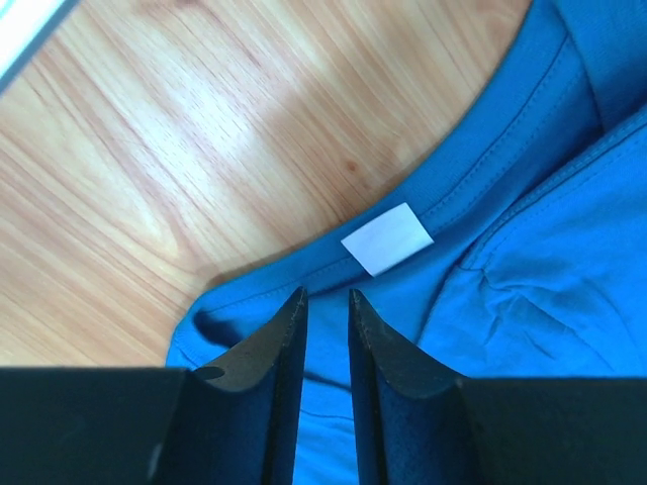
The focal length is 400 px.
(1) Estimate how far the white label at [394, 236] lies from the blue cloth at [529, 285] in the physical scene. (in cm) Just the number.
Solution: 5.6
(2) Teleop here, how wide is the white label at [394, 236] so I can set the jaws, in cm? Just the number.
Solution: 2.5
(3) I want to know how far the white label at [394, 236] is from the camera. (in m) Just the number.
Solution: 0.138
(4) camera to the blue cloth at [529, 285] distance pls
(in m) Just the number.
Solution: 0.148
